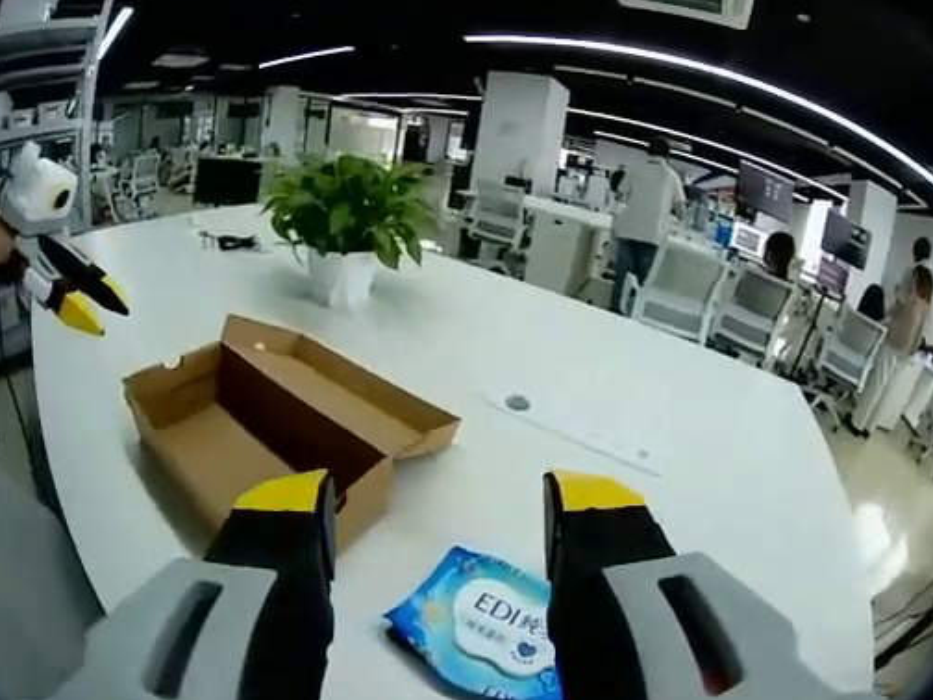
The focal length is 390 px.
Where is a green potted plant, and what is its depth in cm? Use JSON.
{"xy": [356, 210], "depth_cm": 72.7}
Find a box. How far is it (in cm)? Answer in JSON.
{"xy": [261, 404], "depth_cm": 43.2}
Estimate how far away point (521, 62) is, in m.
4.675
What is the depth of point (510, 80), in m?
4.993
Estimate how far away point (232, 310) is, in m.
0.731
